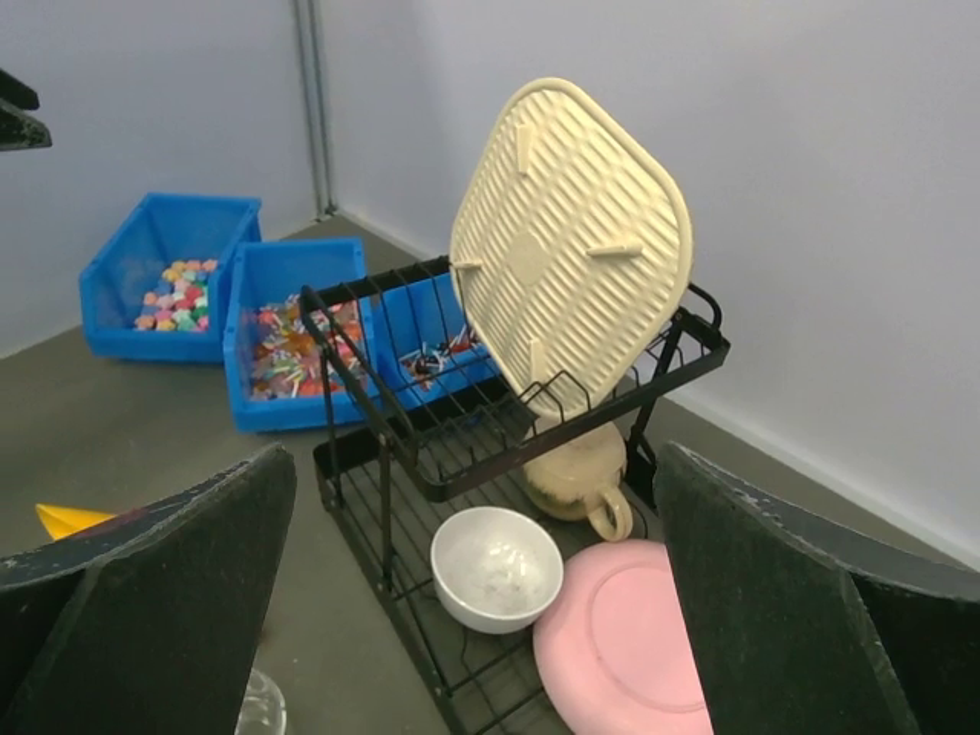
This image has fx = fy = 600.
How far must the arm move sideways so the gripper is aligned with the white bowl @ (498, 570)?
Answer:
Right: 1.2 centimeters.
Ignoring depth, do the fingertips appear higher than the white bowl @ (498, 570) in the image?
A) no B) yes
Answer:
B)
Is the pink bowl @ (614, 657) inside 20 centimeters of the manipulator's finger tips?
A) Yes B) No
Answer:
B)
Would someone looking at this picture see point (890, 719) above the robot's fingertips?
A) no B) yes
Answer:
A)
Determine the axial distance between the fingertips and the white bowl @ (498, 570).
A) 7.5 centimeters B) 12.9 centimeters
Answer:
B)
